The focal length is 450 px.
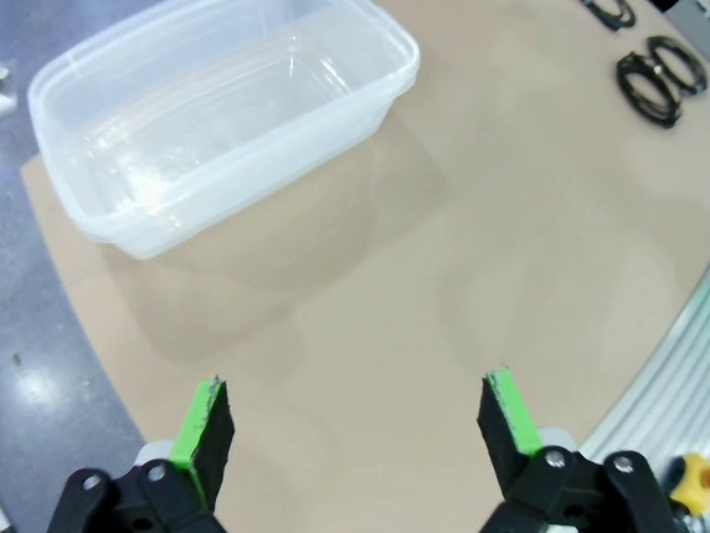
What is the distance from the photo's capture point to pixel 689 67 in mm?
663

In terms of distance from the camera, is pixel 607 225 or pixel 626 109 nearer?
pixel 607 225

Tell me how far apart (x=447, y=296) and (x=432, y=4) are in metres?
0.436

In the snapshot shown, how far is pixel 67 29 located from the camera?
5.182 feet

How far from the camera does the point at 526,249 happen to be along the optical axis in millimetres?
452

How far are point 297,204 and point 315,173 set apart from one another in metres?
0.040

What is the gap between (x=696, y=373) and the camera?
597 mm

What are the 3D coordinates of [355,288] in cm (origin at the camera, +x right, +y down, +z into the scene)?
(0.1, 2.0, 41.1)

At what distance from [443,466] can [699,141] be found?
2.211 ft

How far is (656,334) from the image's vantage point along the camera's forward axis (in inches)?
17.44

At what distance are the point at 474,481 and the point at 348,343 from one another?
6.80 inches

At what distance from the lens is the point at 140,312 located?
14.75 inches

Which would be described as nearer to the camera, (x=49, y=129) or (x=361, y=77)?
(x=49, y=129)

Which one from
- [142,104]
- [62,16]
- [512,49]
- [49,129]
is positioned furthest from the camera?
[62,16]

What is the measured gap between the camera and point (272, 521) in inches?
13.06

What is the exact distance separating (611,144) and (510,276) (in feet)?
0.904

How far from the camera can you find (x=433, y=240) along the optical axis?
1.440 feet

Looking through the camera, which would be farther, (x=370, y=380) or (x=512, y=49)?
(x=512, y=49)

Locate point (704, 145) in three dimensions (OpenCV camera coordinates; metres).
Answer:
(0.594, -0.208, 0.580)

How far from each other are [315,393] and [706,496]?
61.3 centimetres

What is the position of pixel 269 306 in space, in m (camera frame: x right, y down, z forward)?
(-0.076, 0.035, 0.394)

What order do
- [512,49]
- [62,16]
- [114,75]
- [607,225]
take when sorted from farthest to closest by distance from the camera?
[62,16]
[512,49]
[607,225]
[114,75]

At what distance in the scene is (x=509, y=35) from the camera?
57.2cm
